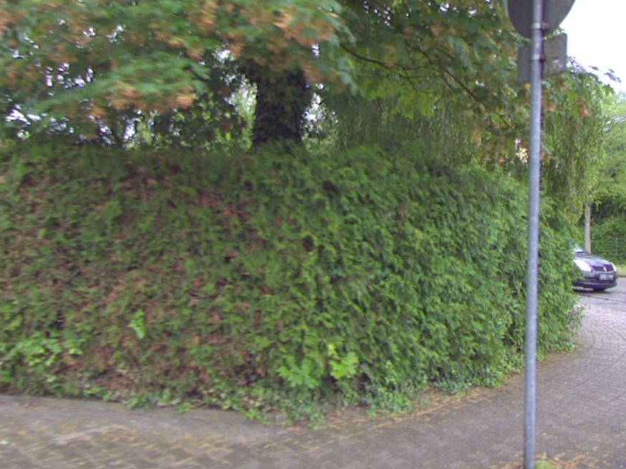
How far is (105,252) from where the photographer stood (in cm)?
512

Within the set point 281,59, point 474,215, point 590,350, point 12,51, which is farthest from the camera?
point 590,350

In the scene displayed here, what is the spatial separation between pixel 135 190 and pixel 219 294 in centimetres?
93

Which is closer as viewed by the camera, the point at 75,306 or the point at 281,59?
the point at 281,59

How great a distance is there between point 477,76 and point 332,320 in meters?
2.25

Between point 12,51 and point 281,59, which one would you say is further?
point 12,51

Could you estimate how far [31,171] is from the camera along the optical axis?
5146mm

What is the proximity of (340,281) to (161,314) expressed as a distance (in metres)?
1.31

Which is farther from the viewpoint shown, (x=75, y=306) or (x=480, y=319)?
(x=480, y=319)

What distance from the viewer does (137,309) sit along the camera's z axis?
5139 millimetres

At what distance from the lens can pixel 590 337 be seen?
9.69 m

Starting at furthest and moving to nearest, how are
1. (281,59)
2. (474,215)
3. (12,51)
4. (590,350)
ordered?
(590,350)
(474,215)
(12,51)
(281,59)

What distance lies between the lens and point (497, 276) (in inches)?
290

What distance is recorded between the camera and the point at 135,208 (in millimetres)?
5053

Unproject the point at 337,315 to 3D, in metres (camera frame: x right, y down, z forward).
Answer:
(0.17, 0.56, 5.19)

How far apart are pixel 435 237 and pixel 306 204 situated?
1.43m

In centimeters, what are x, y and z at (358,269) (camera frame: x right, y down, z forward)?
(33, 25, 535)

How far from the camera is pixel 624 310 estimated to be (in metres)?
13.6

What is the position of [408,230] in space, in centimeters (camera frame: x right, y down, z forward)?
(74, -3, 568)

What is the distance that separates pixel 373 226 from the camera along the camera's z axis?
5.41 meters

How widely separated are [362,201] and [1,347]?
2910mm

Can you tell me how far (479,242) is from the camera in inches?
252

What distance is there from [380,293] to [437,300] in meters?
0.84
